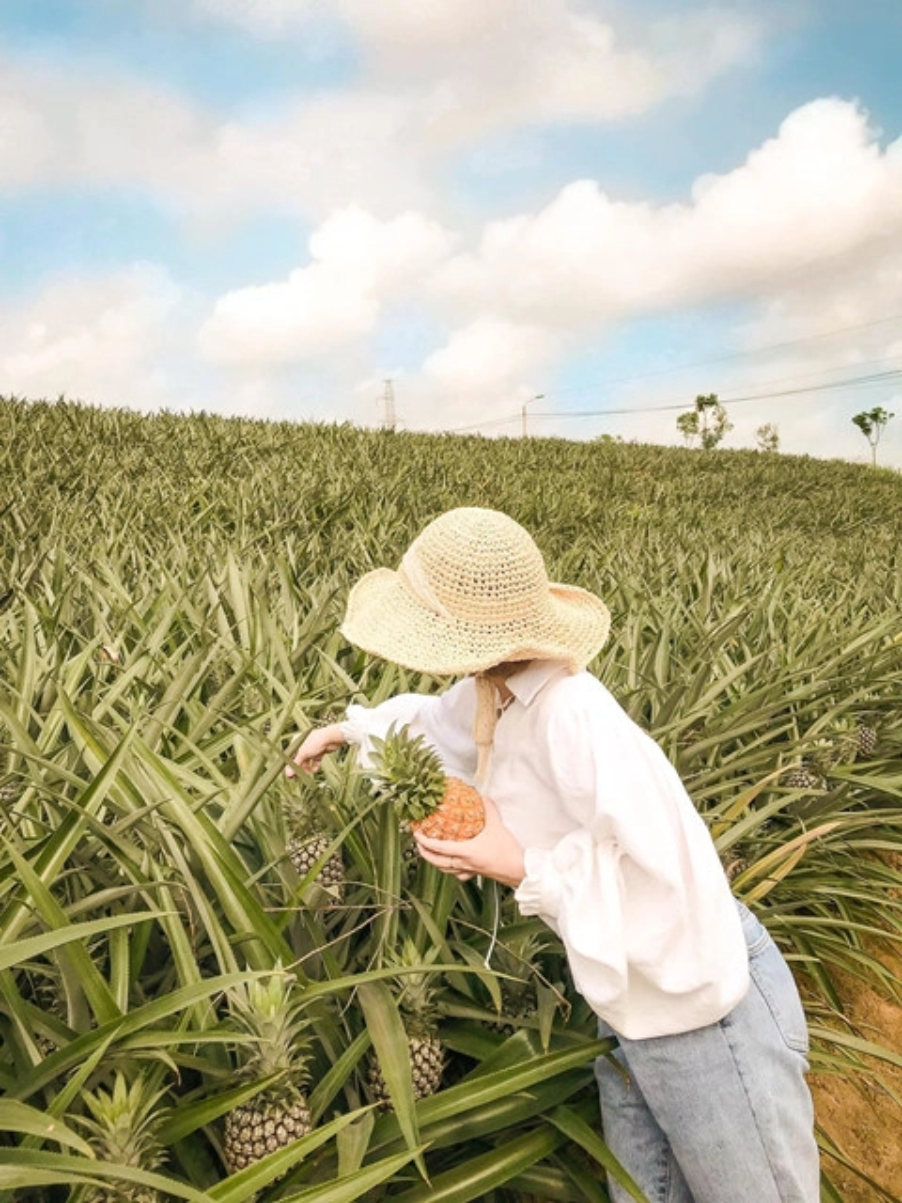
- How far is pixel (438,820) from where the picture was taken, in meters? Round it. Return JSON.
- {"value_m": 1.9}
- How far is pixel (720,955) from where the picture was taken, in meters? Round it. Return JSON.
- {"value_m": 2.0}
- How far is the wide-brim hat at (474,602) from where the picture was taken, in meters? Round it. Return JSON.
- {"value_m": 2.0}
